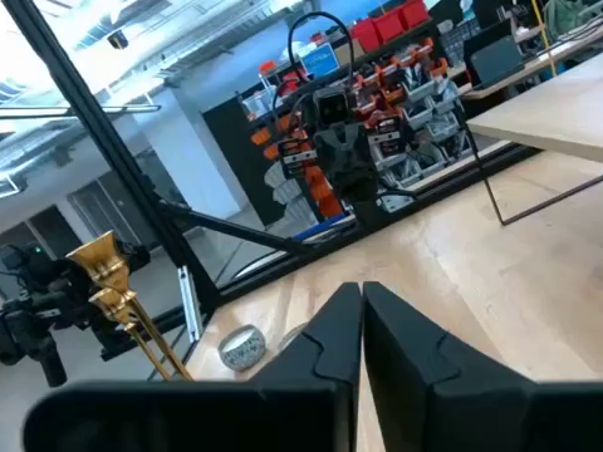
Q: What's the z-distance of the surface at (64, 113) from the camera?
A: approx. 177.6 inches
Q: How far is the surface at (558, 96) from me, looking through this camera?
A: approx. 15.2 inches
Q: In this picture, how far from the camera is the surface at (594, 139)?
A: approx. 9.6 inches
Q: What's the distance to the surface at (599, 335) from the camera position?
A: approx. 11.6 inches
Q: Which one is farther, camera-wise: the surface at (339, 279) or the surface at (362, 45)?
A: the surface at (362, 45)
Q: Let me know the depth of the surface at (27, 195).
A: approx. 180.8 inches
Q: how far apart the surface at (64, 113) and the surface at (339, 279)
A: approx. 191.3 inches
